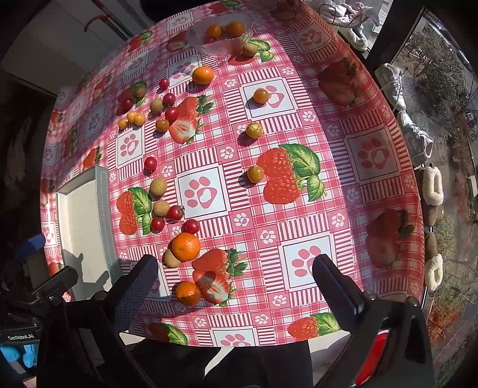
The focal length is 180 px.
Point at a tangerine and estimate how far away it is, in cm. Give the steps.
Position in the image: (185, 245)
Opposite edges: (185, 232), (185, 261)
Size in the image = 261 - 232 = 29 px
Real size ≈ 3.9 cm
Depth = focal length * real size / size in the image = 180 * 3.9 / 29 = 24.2 cm
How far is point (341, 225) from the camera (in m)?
0.218
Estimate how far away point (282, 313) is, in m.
0.226
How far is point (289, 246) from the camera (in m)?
0.231
